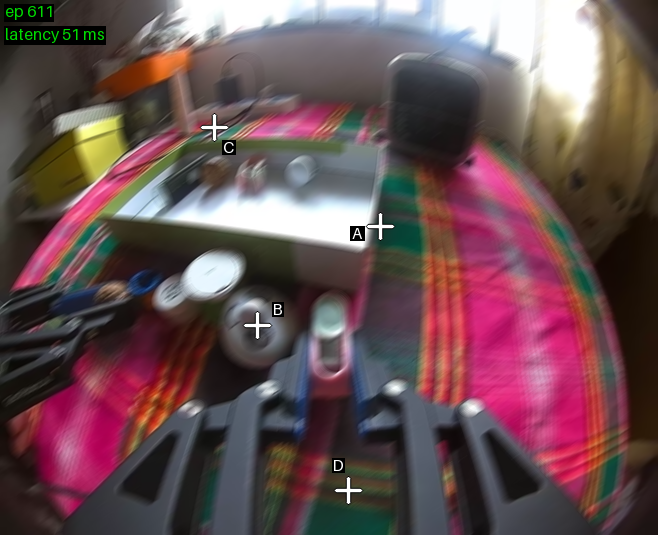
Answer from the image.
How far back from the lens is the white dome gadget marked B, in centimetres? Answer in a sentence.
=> The white dome gadget marked B sits about 11.4cm away.
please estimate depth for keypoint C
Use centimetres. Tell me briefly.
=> Estimated at 39.0cm.
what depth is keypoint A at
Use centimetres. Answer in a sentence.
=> It's 19.1cm away.
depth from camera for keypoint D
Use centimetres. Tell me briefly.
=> Roughly 8.2cm.
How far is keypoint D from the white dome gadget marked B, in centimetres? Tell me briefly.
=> Just about 8.9cm.
